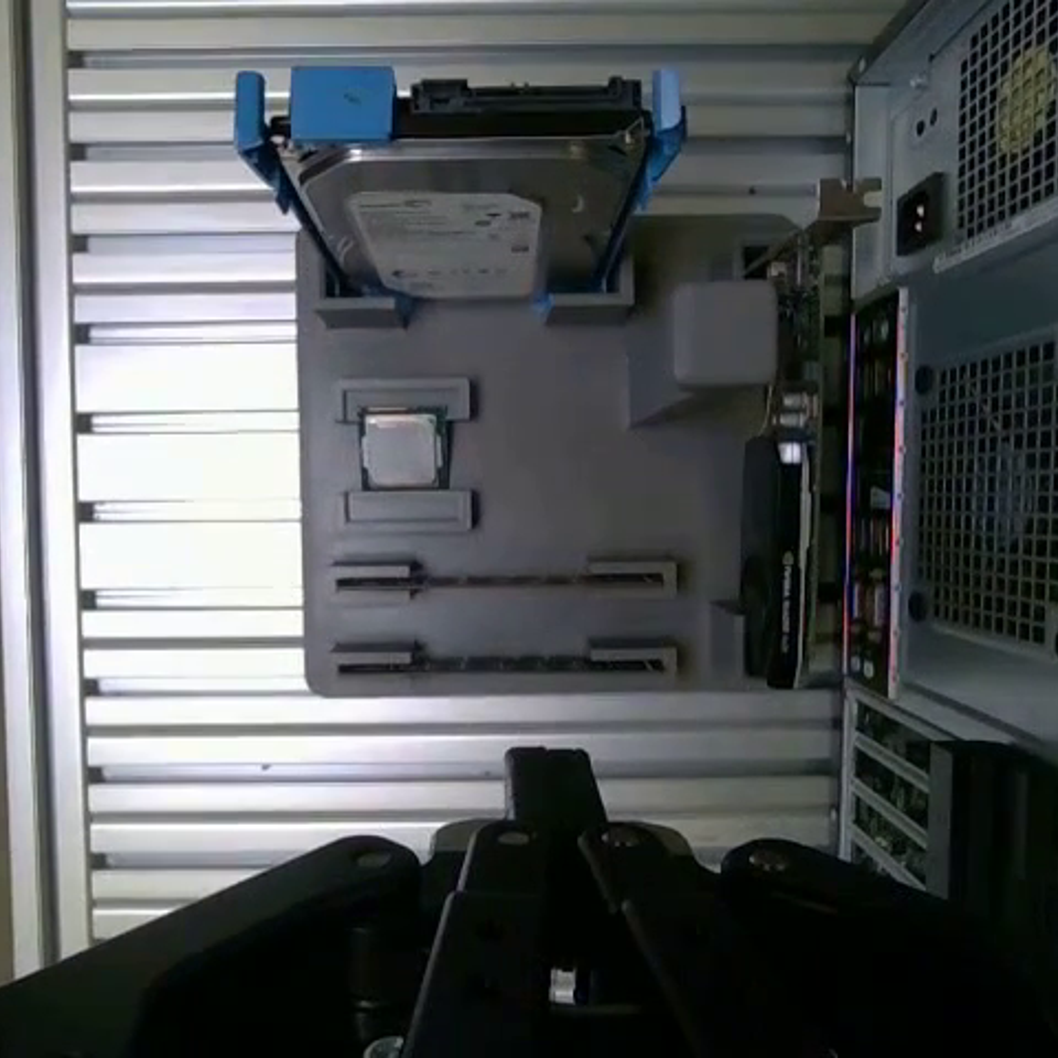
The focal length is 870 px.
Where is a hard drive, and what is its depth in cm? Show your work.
Pixel: (448, 192)
Opposite edges: (265, 179), (651, 188)
Span in pixels = sqrt((651 - 265)^2 + (188 - 179)^2) = 386 px
True span ≈ 11.2 cm
Depth = focal length * true span / span in pixels = 870 * 11.2 / 386 = 25.2 cm
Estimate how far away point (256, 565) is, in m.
0.387
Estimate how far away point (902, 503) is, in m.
0.327
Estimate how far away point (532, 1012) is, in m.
0.078
